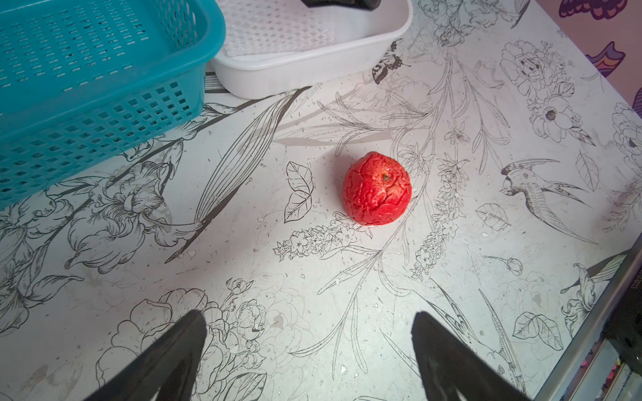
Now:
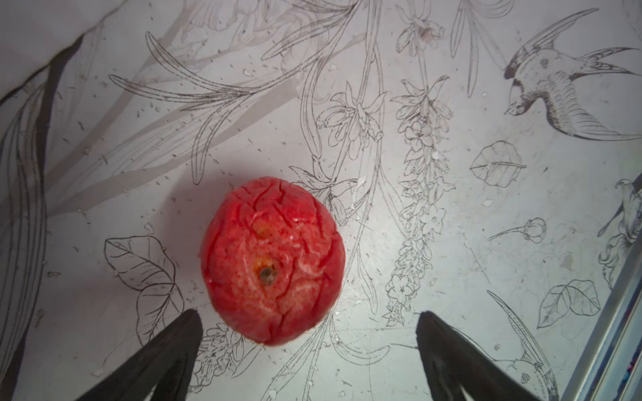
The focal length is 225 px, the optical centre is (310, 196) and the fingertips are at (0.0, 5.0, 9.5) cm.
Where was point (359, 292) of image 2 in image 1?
[399, 248]
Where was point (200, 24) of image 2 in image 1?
[358, 96]
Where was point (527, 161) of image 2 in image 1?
[512, 223]
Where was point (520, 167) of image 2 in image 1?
[507, 224]
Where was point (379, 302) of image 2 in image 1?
[410, 260]
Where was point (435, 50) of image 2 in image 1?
[464, 146]
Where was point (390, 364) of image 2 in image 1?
[409, 303]
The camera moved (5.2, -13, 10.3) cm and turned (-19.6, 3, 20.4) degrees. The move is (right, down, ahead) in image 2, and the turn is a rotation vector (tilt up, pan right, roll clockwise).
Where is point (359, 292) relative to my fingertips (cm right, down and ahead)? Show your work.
In image 1: (399, 248)
Lens distortion: small
Corrected for the turn = (399, 248) rotated by (19.6, -3, -20.4) degrees = (385, 140)
Parallax in y = 140 - 292 = -152 px
Pixels from centre = 140 - 196 = -56 px
Depth = (focal length * move down - pixels from centre * move ahead) / parallax = (225 * (-13) - (-56) * 10.3) / (-152) = (-2925 - (-576.8)) / (-152) = -2348.2 / (-152) = 15.4 cm
Right of the camera: about 3.3 cm
Down from the camera: about 6.2 cm
Offset = (right, down, depth) - fingertips = (3.3, 6.2, 15.4) - (0.0, 5.0, 9.5) = (3.3, 1.2, 5.9) cm
Is that point where the fingertips would close? no
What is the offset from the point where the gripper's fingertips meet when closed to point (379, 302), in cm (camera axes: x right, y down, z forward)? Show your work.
In image 1: (410, 260)
Lens distortion: small
Corrected for the turn = (410, 260) rotated by (19.6, -3, -20.4) degrees = (397, 147)
Parallax in y = 147 - 302 = -155 px
Pixels from centre = 147 - 196 = -49 px
Depth = (focal length * move down - pixels from centre * move ahead) / parallax = (225 * (-13) - (-49) * 10.3) / (-155) = (-2925 - (-504.7)) / (-155) = -2420.3 / (-155) = 15.6 cm
Right of the camera: about 4.8 cm
Down from the camera: about 6.9 cm
Offset = (right, down, depth) - fingertips = (4.8, 6.9, 15.6) - (0.0, 5.0, 9.5) = (4.8, 1.9, 6.1) cm
Is that point where the fingertips would close? no
